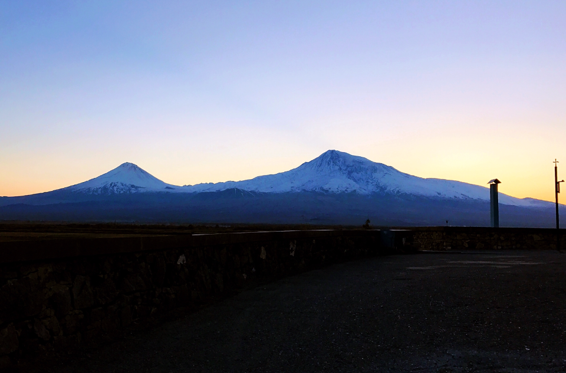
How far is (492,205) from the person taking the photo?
29531 mm

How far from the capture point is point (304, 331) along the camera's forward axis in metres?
6.93

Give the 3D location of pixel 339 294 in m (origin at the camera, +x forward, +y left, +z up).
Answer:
(9.62, -1.04, -1.97)

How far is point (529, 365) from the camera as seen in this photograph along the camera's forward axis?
5.33 metres

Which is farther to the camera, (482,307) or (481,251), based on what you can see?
(481,251)

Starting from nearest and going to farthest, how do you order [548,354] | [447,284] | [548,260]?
[548,354] → [447,284] → [548,260]

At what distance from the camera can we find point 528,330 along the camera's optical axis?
659 cm

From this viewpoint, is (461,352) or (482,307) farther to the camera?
(482,307)

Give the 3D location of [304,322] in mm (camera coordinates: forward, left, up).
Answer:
(7434, -304, -1925)

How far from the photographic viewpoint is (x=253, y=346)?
629 cm

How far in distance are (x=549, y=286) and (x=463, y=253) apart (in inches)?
453

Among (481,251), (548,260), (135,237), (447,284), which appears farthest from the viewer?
(481,251)

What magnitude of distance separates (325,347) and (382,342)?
705 mm

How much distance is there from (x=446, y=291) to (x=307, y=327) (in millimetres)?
3495

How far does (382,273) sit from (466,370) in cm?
762

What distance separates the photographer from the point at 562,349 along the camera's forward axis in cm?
582

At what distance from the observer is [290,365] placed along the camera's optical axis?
5.56 meters

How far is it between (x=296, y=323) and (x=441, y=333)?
1970 millimetres

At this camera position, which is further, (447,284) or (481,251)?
(481,251)

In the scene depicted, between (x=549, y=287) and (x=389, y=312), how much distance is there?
147 inches

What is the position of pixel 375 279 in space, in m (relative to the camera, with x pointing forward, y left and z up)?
(11.61, -2.04, -2.04)

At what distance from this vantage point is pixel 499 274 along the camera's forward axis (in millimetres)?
11664

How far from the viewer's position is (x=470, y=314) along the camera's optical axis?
7551 millimetres
